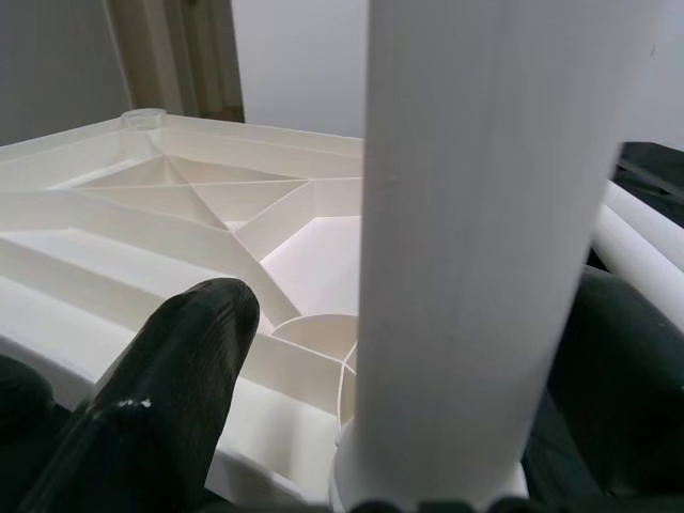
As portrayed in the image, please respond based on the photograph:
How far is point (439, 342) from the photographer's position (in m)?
0.063

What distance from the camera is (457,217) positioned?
5.6cm

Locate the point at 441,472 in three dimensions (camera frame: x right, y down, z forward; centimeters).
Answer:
(1.7, 3.8, 7.3)

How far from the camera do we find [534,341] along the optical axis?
6.3 centimetres

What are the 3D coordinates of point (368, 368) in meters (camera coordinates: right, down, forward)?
(0.004, 0.019, 0.072)

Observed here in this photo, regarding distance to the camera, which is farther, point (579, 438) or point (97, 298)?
point (97, 298)

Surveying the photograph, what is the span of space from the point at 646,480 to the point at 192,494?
65 mm

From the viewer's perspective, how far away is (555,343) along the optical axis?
68 millimetres

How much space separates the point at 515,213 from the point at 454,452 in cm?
4.1

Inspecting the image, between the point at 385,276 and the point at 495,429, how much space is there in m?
0.031

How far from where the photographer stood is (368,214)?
64 mm

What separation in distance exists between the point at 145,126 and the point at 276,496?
400 mm

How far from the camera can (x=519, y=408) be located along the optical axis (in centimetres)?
6.8

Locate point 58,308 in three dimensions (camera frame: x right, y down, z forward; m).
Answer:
(-0.138, 0.028, 0.209)

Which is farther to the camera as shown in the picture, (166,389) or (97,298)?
(97,298)

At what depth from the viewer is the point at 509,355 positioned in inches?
2.45

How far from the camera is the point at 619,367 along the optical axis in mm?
65

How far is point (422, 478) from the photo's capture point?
7.4 cm

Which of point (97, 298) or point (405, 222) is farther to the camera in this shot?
point (97, 298)

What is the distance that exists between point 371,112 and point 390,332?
33 millimetres
